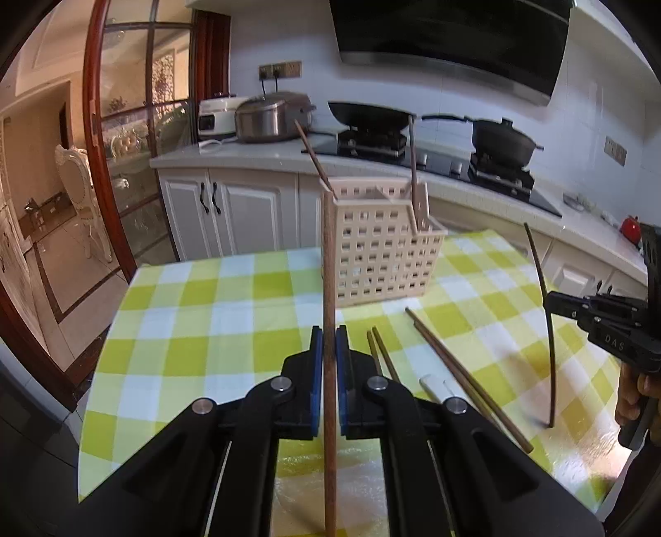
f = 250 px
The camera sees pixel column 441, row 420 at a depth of 6.2 centimetres.
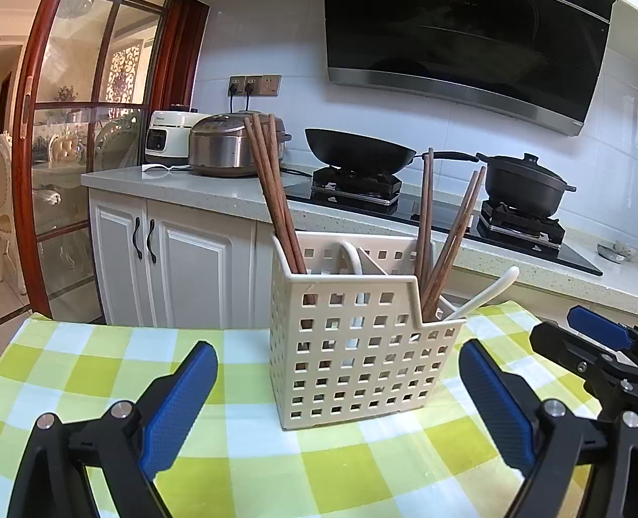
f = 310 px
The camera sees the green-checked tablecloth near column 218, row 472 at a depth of 18.1 centimetres.
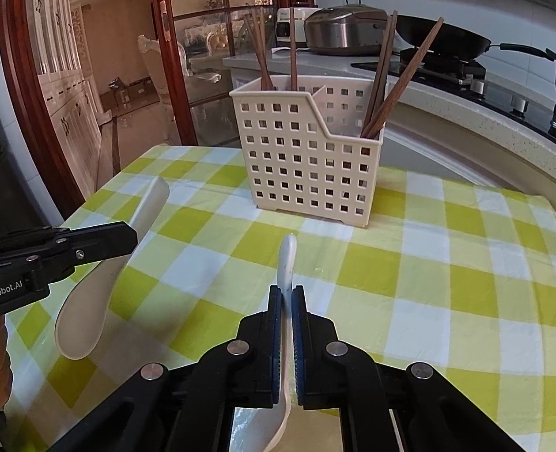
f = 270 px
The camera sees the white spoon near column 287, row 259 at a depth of 14.3 centimetres.
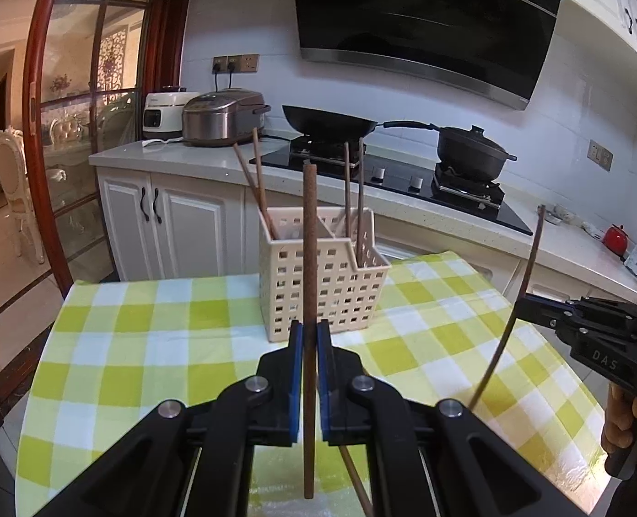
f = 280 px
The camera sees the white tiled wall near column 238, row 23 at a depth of 94.9 centimetres.
